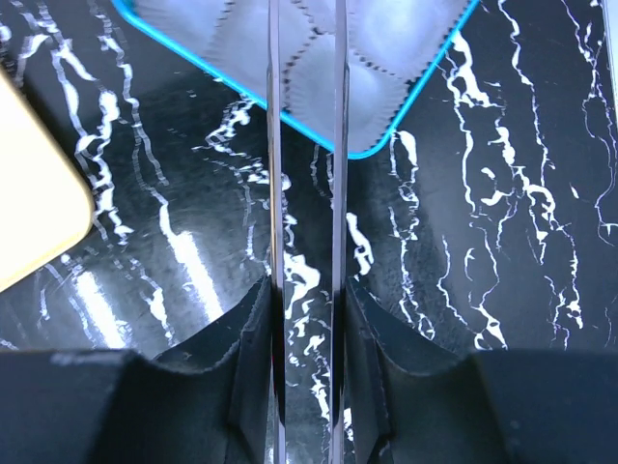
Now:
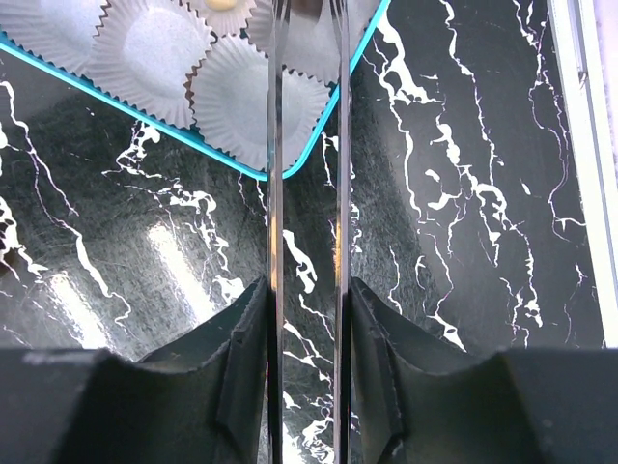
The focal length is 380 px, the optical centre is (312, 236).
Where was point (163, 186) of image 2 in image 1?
[245, 164]
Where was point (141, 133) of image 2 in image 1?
[232, 116]
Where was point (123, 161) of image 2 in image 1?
[213, 139]
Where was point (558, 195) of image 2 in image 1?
[605, 201]
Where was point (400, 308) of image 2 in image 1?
[447, 297]
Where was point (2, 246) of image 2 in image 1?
[96, 208]
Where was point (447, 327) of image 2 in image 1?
[490, 320]
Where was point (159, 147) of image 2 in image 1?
[247, 129]
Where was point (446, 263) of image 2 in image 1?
[494, 257]
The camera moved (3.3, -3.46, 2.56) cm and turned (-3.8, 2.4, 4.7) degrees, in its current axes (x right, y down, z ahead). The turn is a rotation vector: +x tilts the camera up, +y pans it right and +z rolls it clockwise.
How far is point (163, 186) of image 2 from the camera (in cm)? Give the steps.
Same point in image 1: (245, 164)
Lens distortion: small
With the camera's turn undone = (245, 164) rotated by (3.8, -2.4, -4.7) degrees = (220, 143)
Disparity in x = 220 − 163 = 57 px
Pixels from centre = 220 − 312 = -92 px
Depth = (focal length × move right − pixels from centre × move ahead) / disparity = (380 × 3.3 − (-92) × 2.56) / 57 = (1254 − (-235.52)) / 57 = 1489.52 / 57 = 26.1 cm
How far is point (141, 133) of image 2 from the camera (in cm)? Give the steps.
Same point in image 1: (232, 116)
Lens distortion: small
With the camera's turn undone = (232, 116) rotated by (3.8, -2.4, -4.7) degrees = (202, 94)
Disparity in x = 202 − 141 = 61 px
Pixels from centre = 202 − 312 = -110 px
Depth = (focal length × move right − pixels from centre × move ahead) / disparity = (380 × 3.3 − (-110) × 2.56) / 61 = (1254 − (-281.6)) / 61 = 1535.6 / 61 = 25.2 cm
